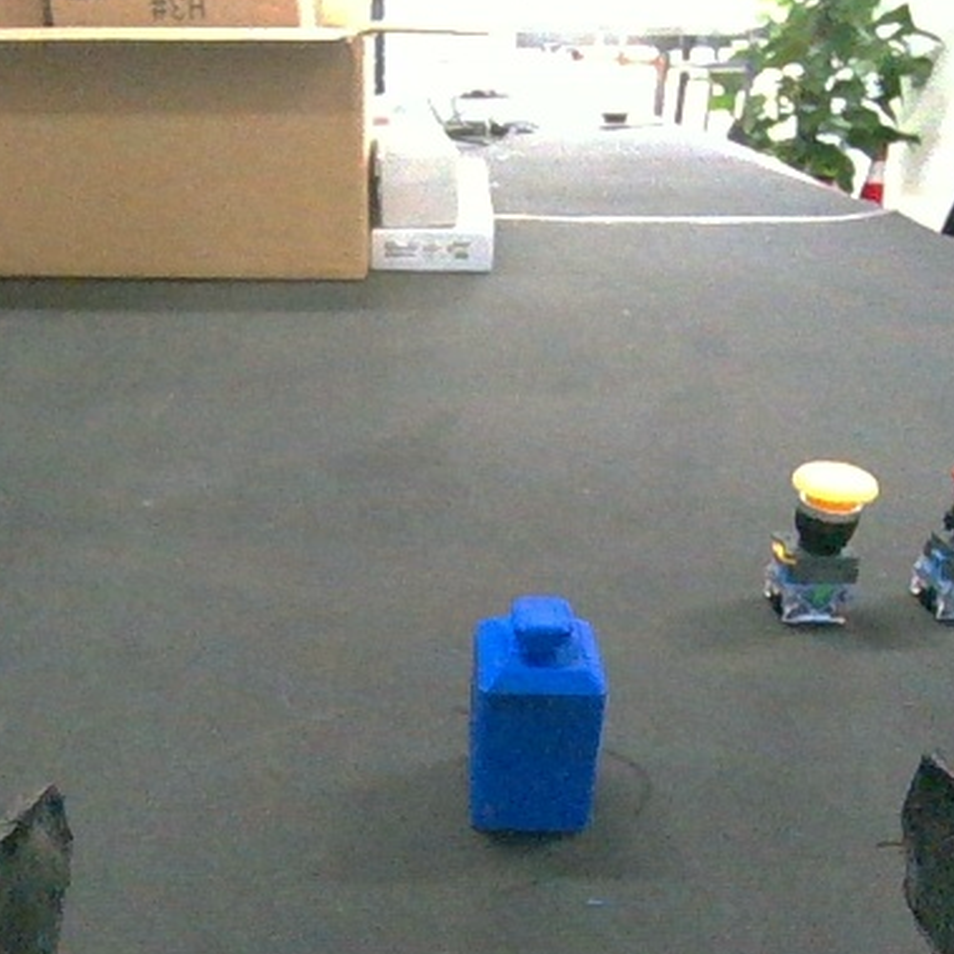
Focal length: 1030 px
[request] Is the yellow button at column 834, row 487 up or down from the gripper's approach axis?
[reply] down
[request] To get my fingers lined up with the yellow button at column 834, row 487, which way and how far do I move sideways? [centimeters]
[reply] right 20 cm
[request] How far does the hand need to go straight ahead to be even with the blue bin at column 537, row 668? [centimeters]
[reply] approx. 23 cm
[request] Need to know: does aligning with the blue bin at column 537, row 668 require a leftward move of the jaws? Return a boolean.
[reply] false
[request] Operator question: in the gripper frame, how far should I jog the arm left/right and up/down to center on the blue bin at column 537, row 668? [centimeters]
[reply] right 5 cm, down 14 cm
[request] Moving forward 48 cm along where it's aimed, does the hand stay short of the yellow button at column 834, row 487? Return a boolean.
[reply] false
